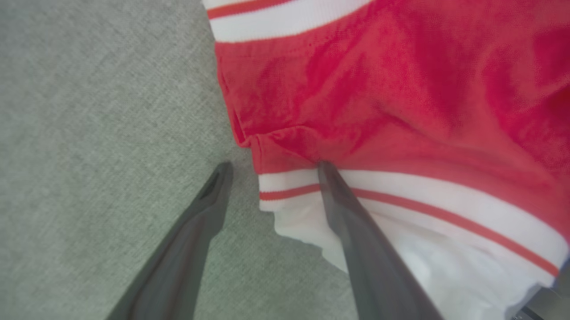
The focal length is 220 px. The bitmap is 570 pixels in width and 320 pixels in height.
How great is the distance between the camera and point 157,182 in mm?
94

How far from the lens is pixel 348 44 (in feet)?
0.288

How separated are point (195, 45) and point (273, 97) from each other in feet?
0.120

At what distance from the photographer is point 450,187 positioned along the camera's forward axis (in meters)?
0.097

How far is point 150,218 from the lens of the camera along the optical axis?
9.7 centimetres

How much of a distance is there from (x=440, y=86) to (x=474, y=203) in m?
0.055

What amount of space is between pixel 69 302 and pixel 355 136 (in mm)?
166

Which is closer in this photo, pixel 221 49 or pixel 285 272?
pixel 221 49

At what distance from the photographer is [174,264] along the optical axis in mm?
61

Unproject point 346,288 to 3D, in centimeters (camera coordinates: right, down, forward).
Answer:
(3.3, 6.9, 11.0)

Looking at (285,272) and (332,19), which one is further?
(285,272)

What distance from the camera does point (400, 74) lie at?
0.089 meters

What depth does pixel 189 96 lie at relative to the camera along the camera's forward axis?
0.088 metres

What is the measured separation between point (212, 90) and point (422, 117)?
0.088 m

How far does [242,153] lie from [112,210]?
65mm

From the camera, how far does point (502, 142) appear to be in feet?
0.301

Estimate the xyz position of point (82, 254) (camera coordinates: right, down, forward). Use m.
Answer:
(-0.096, 0.049, 0.101)

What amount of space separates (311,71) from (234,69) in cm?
3.1

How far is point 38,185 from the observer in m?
0.095

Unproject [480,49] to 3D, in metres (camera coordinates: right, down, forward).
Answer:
(0.083, -0.044, 0.087)
